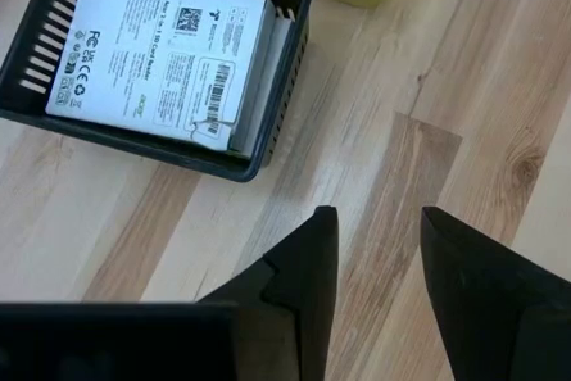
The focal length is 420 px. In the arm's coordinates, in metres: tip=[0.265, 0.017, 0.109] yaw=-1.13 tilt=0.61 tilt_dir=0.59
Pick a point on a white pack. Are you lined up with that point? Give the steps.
White pack: pixel (168, 54)
Where the gripper would land if lowered vertically: (388, 244)
Gap right in the picture ≈ -0.114 m
Gap up in the picture ≈ 0.100 m
Picture right, in the arm's axes = (cos(yaw), sin(yaw)) = (cos(-1.13), sin(-1.13)) = (0.427, -0.904)
Picture up, in the arm's axes = (-sin(yaw), cos(yaw)) = (0.904, 0.427)
Move = gap right * picture right + gap up * picture up = -0.114 * (0.427, -0.904) + 0.100 * (0.904, 0.427) = (0.042, 0.146) m
Goal = tip + move = (0.265, 0.017) + (0.042, 0.146) = (0.307, 0.163) m
Distance to move = sqrt(0.042^2 + 0.146^2) = 0.152 m
Lined up (within 0.02 m)? 0.152 >= 0.02, so no
